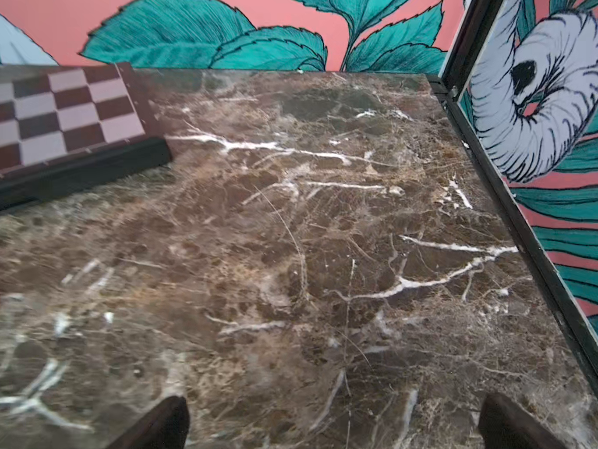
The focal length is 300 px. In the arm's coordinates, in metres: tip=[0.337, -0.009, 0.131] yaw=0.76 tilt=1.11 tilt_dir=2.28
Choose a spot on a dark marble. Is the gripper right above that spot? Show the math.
Dark marble: at (296, 279)
Where the gripper would land: (311, 444)
Gap right in the picture ≈ -0.018 m
Gap up in the picture ≈ 0.111 m
Picture right, in the arm's axes = (cos(yaw), sin(yaw)) = (cos(0.76), sin(0.76)) = (0.725, 0.689)
Picture up, in the arm's axes = (-sin(yaw), cos(yaw)) = (-0.689, 0.725)
Move = gap right × picture right + gap up × picture up = -0.018 × (0.725, 0.689) + 0.111 × (-0.689, 0.725) = (-0.090, 0.068) m
New position = tip + move = (0.337, -0.009) + (-0.090, 0.068) = (0.247, 0.059) m
Distance to move = √((-0.090)² + 0.068²) = 0.113 m
Lined up (within 0.02 m)? 0.113 ≥ 0.02, so no
